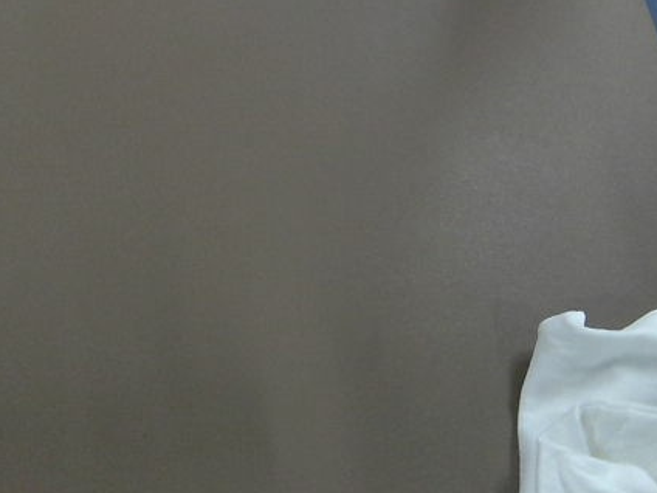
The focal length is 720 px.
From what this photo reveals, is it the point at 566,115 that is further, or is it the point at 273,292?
the point at 566,115

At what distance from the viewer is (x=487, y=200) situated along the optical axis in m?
0.313

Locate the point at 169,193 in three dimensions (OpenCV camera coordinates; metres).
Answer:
(-0.066, -0.022, 0.301)

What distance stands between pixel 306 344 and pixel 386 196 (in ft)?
0.243

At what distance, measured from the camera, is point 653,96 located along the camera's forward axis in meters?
0.342

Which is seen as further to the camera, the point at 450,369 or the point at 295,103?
the point at 295,103

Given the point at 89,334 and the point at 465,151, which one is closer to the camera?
the point at 89,334

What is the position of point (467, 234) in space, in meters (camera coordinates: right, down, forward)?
(0.059, -0.005, 0.306)

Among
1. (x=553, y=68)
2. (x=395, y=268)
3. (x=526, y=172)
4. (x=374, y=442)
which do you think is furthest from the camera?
(x=553, y=68)

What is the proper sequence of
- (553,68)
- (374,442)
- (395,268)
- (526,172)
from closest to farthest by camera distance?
(374,442), (395,268), (526,172), (553,68)

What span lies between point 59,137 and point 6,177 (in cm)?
2.7

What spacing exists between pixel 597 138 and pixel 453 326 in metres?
0.118

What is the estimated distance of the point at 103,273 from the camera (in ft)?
0.938

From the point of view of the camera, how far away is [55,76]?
31.8 centimetres

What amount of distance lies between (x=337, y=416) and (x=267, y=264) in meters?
0.067

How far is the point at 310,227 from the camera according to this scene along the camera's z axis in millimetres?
301

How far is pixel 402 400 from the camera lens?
276 millimetres

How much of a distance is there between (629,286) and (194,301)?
7.14 inches

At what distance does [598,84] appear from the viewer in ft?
1.122

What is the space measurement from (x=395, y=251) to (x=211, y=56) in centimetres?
12.4

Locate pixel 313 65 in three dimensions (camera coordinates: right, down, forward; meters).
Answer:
(-0.007, -0.083, 0.332)

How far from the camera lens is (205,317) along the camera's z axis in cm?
28.2

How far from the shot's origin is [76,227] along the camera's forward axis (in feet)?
0.959
